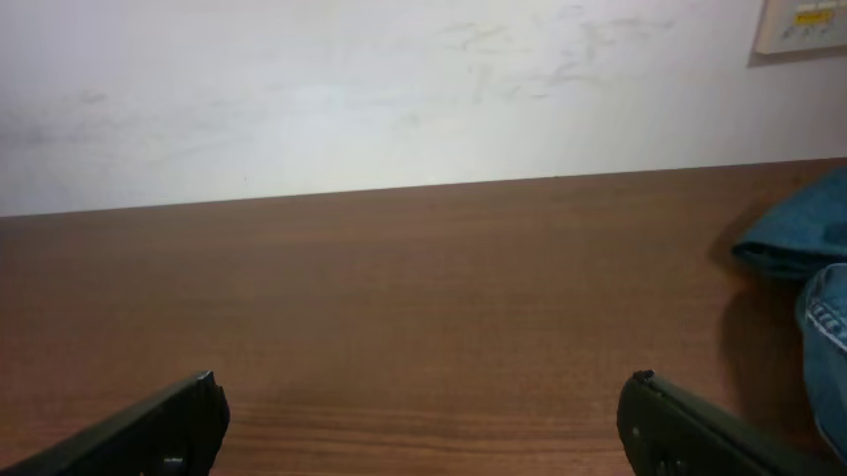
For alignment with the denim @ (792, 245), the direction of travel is right.
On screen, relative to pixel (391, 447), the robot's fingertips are higher.
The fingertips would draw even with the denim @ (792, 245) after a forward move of 22.6 cm.
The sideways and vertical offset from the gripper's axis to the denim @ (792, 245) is 28.5 cm right and 7.1 cm down.
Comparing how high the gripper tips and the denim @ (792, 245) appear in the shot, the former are lower.
